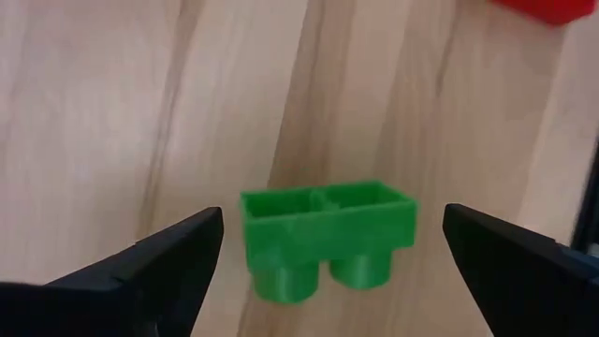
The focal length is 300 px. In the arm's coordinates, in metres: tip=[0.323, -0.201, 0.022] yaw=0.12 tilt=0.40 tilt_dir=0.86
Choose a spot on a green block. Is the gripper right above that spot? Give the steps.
Green block: pixel (342, 224)
Where the gripper would land: (329, 224)
Gap right in the picture ≈ 0.002 m
Gap up in the picture ≈ 0.002 m
Picture right, in the arm's axes = (cos(yaw), sin(yaw)) = (cos(0.12), sin(0.12)) = (0.993, 0.120)
Picture up, in the arm's axes = (-sin(yaw), cos(yaw)) = (-0.120, 0.993)
Move = gap right × picture right + gap up × picture up = 0.002 × (0.993, 0.120) + 0.002 × (-0.120, 0.993) = (0.002, 0.002) m
Target = tip + move = (0.323, -0.201) + (0.002, 0.002) = (0.325, -0.199) m
Distance to move = √(0.002² + 0.002²) = 0.003 m
Lined up (within 0.02 m)? 0.003 < 0.02, so yes
